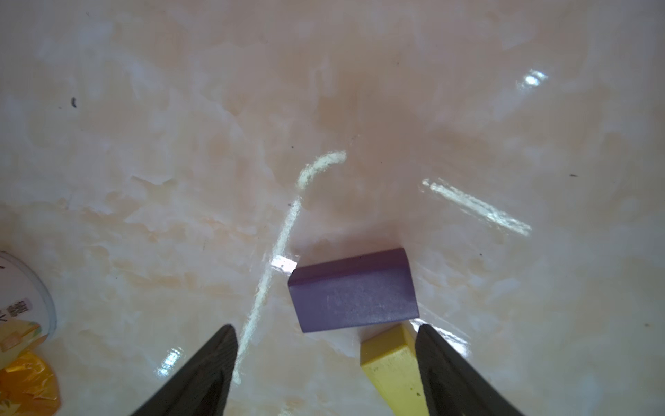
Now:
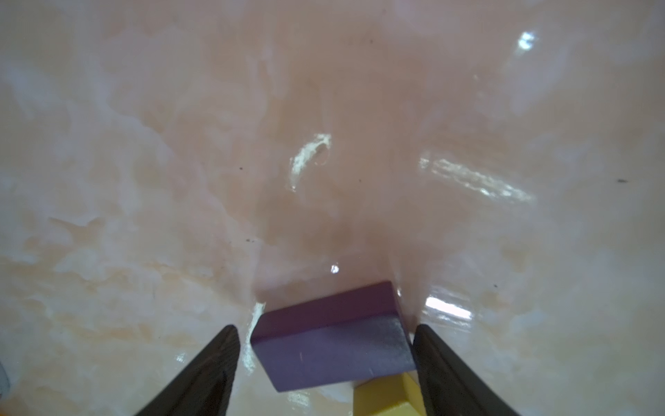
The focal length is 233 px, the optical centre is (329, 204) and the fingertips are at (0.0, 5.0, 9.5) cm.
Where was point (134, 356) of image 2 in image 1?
[176, 304]
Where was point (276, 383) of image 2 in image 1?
[302, 324]
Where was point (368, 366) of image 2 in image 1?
[380, 313]
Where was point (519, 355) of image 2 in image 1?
[500, 315]
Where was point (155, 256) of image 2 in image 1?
[212, 214]
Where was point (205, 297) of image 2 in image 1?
[246, 252]
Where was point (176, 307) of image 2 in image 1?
[220, 259]
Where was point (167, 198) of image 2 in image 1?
[231, 167]
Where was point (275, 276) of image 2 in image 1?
[306, 236]
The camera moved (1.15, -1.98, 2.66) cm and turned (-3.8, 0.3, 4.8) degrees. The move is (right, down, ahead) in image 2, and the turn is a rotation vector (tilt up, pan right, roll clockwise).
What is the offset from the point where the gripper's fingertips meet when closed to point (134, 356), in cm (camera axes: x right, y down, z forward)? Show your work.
In image 1: (176, 304)
Lens distortion: small
Corrected for the turn = (176, 304) rotated by (3.8, -0.3, -4.8) degrees = (187, 299)
Shift in y = 299 − 356 = -57 px
Pixels from centre = 299 − 204 = 95 px
Depth = (focal length × move down − pixels from centre × move ahead) ÷ shift = (233 × (-1.98) − 95 × 2.66) ÷ (-57) = (-461.34 − 252.7) ÷ (-57) = -714.04 ÷ (-57) = 12.5 cm
Right of the camera ≈ -10.5 cm
Down from the camera ≈ 7.7 cm
From the fingertips = (right, down, depth) − fingertips = (-10.5, 7.7, 12.5) − (0.0, 5.0, 9.5) = (-10.5, 2.7, 3.0) cm
Would the fingertips close on that exact spot? no
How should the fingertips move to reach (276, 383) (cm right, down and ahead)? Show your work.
In image 1: (302, 324)
Lens distortion: small
Corrected for the turn = (302, 324) rotated by (3.8, -0.3, -4.8) degrees = (311, 307)
Shift in y = 307 − 383 = -76 px
Pixels from centre = 307 − 204 = 103 px
Depth = (focal length × move down − pixels from centre × move ahead) ÷ shift = (233 × (-1.98) − 103 × 2.66) ÷ (-76) = (-461.34 − 273.98) ÷ (-76) = -735.32 ÷ (-76) = 9.7 cm
Right of the camera ≈ -2.2 cm
Down from the camera ≈ 7.0 cm
From the fingertips = (right, down, depth) − fingertips = (-2.2, 7.0, 9.7) − (0.0, 5.0, 9.5) = (-2.2, 2.0, 0.2) cm
Would the fingertips close on that exact spot? maybe
